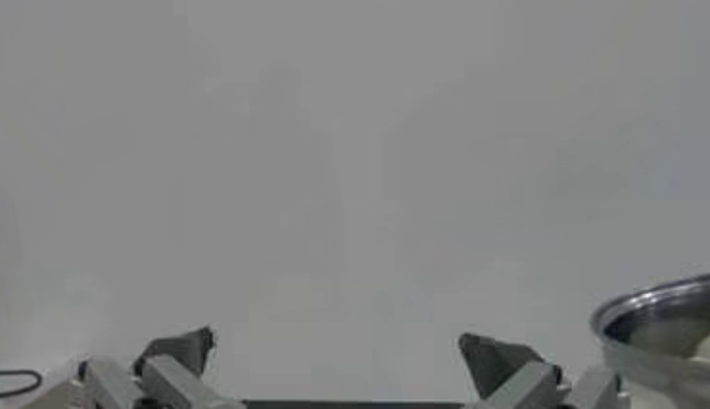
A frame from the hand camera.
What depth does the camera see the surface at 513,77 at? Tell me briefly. In this image, the depth of the surface at 513,77 is roughly 69.3 cm.
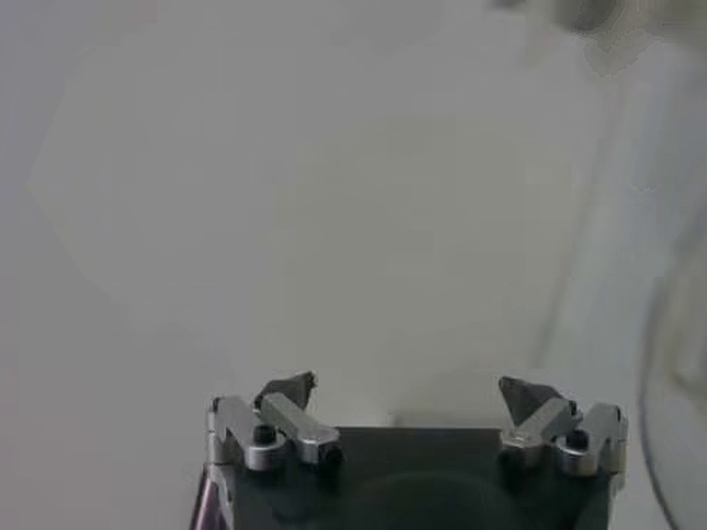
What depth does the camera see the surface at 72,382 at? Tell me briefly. In this image, the depth of the surface at 72,382 is roughly 79.2 cm.
